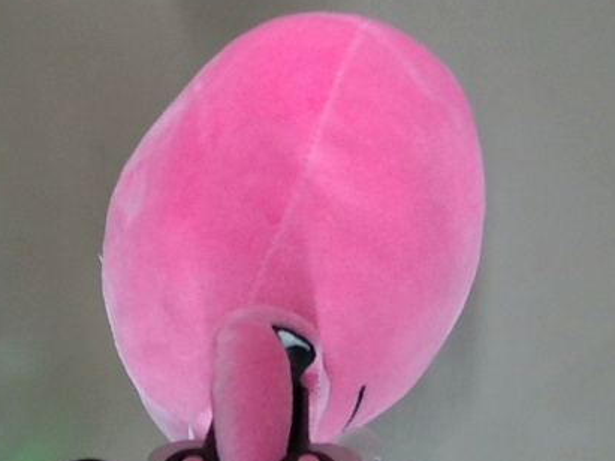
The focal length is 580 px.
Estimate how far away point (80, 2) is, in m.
0.500
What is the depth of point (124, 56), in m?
0.519
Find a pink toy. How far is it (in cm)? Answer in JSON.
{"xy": [301, 196], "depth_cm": 17.4}
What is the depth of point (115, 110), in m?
0.544
